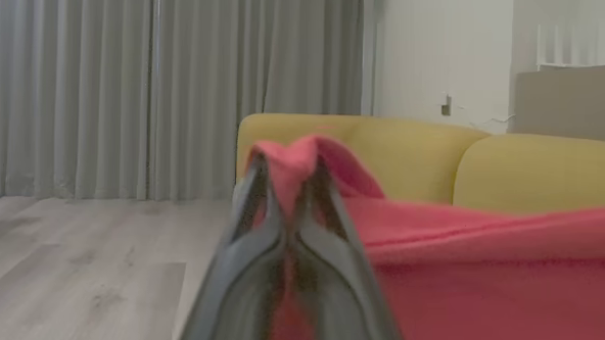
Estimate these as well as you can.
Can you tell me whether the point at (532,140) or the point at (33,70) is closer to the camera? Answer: point at (532,140)
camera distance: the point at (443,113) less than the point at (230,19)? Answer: Yes
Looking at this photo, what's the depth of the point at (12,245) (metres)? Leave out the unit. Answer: 2.33
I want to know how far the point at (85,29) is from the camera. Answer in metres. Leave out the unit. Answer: 3.22
